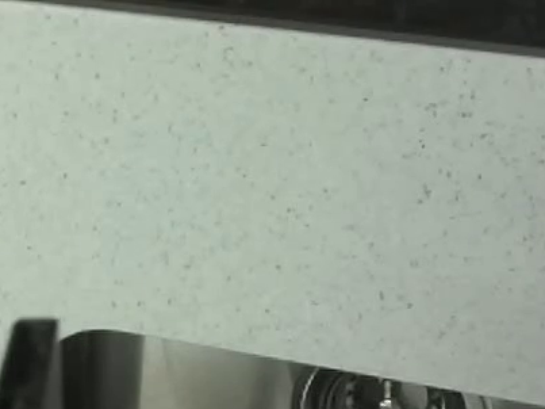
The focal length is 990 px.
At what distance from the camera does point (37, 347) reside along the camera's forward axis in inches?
5.52

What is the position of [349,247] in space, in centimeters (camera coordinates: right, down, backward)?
(3.3, 1.9, -44.7)

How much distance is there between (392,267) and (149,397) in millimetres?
273

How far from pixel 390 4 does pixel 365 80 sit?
0.912 meters

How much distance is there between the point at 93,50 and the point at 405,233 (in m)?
0.157

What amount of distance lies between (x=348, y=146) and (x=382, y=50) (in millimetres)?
43

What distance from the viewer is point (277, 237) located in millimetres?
449

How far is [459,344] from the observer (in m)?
0.455

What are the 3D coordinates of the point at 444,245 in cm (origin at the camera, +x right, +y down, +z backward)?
(7.2, 1.8, -44.2)

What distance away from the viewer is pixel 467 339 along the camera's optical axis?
45.4cm

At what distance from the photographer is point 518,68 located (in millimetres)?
416

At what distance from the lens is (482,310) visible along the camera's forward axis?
0.449 meters

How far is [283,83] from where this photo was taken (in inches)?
16.82

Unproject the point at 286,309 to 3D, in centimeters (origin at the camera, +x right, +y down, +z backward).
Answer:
(0.5, 4.8, -45.9)

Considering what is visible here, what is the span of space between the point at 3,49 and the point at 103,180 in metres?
0.074

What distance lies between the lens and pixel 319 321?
0.459 m

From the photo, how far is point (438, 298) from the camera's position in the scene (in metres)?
0.449

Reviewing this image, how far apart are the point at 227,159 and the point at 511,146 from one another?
0.385 feet
